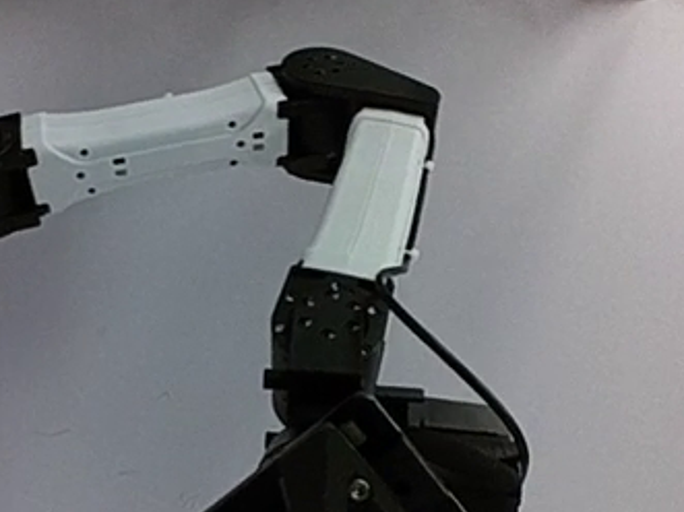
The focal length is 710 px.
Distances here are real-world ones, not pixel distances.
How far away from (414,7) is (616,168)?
272mm

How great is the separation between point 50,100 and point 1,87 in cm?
5.8

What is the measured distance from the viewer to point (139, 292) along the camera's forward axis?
27.19 inches

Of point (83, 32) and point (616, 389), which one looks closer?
point (83, 32)

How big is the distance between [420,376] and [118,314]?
316 mm

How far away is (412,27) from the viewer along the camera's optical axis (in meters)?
0.703

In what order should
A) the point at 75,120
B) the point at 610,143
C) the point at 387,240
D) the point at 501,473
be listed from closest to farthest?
the point at 501,473 → the point at 387,240 → the point at 75,120 → the point at 610,143

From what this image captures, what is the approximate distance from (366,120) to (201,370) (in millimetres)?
338

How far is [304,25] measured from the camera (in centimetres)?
69.3

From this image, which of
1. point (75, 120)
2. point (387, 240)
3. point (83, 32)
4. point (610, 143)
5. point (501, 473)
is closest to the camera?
point (501, 473)

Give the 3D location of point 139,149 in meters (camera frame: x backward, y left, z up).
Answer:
(-0.492, 0.143, 0.078)

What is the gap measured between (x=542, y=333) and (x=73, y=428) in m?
0.506

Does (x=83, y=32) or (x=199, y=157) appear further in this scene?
(x=83, y=32)

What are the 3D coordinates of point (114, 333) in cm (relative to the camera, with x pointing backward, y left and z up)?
(-69.0, 22.9, -7.6)

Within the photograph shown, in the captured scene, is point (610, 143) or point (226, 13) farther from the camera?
point (610, 143)

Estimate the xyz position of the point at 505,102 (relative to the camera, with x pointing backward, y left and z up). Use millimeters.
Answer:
(-717, -169, 161)

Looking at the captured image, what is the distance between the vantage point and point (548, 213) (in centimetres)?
72.9

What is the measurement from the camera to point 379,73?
0.523 metres

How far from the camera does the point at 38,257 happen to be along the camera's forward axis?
0.675 meters

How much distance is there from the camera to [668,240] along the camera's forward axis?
2.442 feet

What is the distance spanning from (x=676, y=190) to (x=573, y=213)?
0.134 metres

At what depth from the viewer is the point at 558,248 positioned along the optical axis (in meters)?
0.733

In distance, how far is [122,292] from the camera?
2.259 ft
